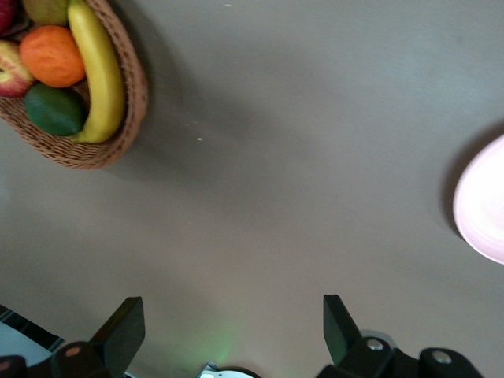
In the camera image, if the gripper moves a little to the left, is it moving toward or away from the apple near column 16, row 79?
toward
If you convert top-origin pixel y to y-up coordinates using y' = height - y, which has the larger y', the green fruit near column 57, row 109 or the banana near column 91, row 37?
the banana
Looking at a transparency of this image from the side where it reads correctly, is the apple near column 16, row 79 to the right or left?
left
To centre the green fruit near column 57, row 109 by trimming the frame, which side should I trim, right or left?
right
